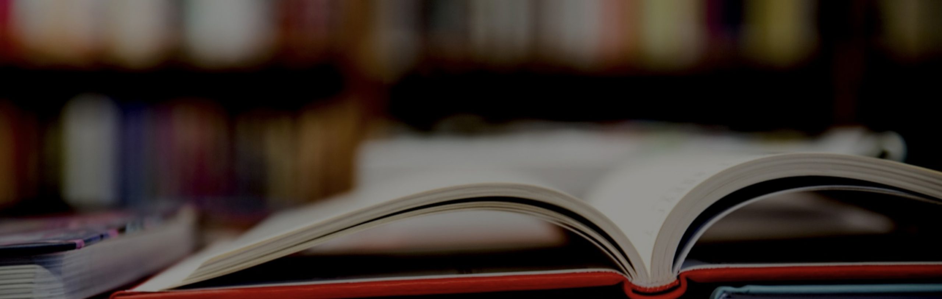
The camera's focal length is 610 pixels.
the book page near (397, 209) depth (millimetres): 190
